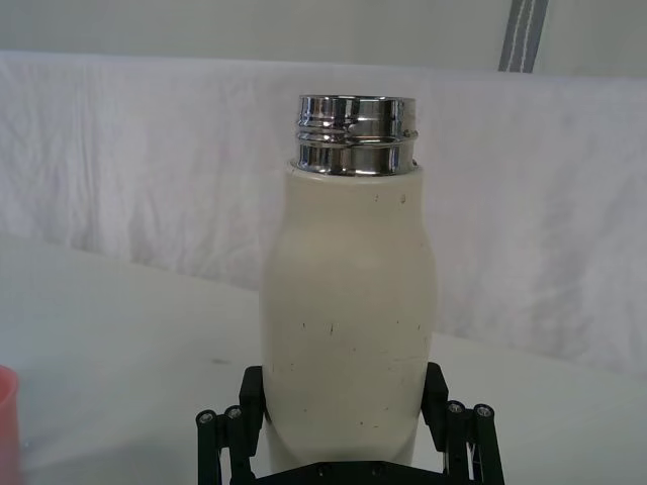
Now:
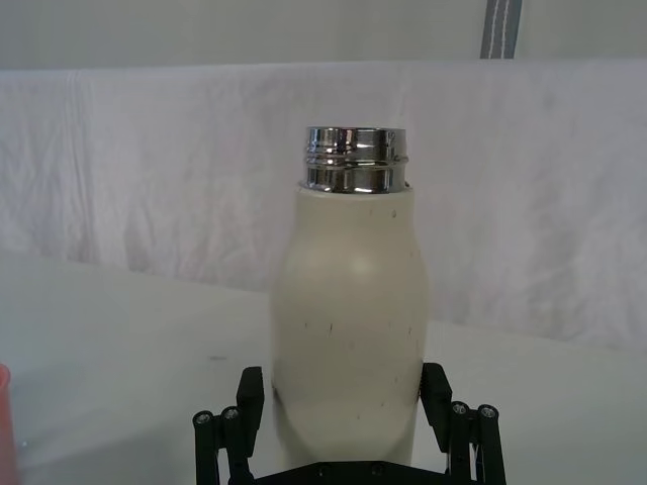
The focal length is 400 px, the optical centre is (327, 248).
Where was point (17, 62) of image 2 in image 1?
[27, 40]
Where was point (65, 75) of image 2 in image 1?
[76, 60]
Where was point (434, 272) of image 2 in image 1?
[439, 282]
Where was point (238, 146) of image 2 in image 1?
[248, 143]
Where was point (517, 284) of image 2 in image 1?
[522, 299]
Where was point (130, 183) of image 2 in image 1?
[138, 174]
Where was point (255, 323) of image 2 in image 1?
[258, 326]
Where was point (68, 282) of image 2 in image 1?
[71, 271]
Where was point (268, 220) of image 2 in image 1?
[275, 220]
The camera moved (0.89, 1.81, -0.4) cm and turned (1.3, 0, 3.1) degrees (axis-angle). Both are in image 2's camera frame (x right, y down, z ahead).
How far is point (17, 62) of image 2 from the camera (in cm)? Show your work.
Same point in image 1: (27, 40)
Lens distortion: small
Without the rotation = (27, 40) rotated by (-1.3, 0, -3.1) degrees = (20, 68)
Parallax in y = 68 - 62 = 6 px, too small to triangulate
Depth ~ 98.1 cm
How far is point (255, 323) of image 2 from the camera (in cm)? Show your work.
Same point in image 1: (258, 326)
Lens distortion: small
Without the rotation = (258, 326) rotated by (-1.3, 0, -3.1) degrees = (262, 339)
Parallax in y = 339 - 323 = 16 px
Pixels from centre = 339 - 248 = 91 px
Depth = (focal length * move down - pixels from centre * move ahead) / parallax = (400 * 1.81 - 91 * (-0.4)) / 16 = (724 - (-36.4)) / 16 = 760.4 / 16 = 47.5 cm
